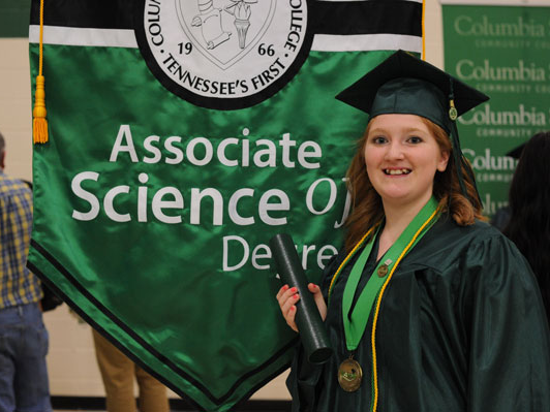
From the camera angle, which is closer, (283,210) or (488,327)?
(488,327)

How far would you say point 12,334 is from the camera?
3120 millimetres

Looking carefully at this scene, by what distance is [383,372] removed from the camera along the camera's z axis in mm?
1450

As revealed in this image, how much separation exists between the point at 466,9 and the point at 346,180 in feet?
9.54

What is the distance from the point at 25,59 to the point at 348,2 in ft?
10.2

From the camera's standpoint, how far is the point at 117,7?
5.83ft

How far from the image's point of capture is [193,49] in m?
1.79

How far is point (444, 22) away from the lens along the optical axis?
4355mm

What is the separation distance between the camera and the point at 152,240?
70.5 inches

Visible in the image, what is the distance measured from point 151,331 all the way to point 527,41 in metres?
3.39

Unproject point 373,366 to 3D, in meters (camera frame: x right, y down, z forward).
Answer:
(0.20, 0.32, 1.45)

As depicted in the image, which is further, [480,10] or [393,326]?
[480,10]

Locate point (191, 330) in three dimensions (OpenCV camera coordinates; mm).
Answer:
(-207, 311, 1785)

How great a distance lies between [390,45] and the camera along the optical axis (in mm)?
1837

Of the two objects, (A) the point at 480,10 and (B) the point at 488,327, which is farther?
(A) the point at 480,10

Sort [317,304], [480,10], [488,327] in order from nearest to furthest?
[488,327] → [317,304] → [480,10]

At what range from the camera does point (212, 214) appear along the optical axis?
1.81 m

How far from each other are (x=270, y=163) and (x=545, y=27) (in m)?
3.13

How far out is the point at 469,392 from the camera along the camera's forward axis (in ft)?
4.49

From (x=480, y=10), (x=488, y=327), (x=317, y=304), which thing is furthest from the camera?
(x=480, y=10)

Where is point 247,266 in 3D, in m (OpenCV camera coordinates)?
(-0.07, 0.15, 1.81)

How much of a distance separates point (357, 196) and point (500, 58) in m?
2.93

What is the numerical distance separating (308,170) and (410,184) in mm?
371
